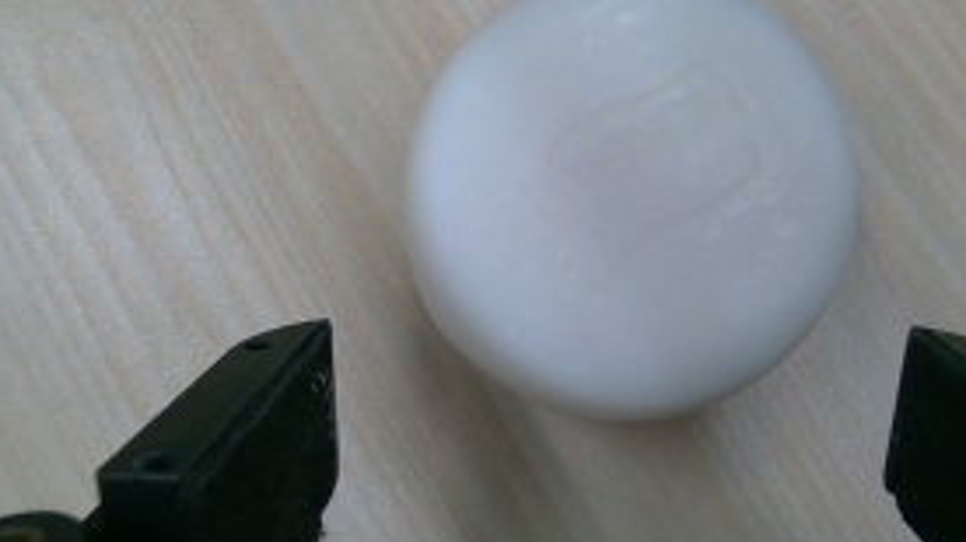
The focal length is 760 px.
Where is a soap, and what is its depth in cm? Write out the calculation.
Pixel: (631, 194)
Endpoints: (407, 195), (855, 195)
Apparent span = 855 − 407 = 448 px
True span ≈ 6.3 cm
Depth = focal length × true span / apparent span = 760 × 6.3 / 448 = 10.7 cm
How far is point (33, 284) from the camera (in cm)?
13.3
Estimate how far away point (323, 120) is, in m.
0.14
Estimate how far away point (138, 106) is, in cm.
13.6
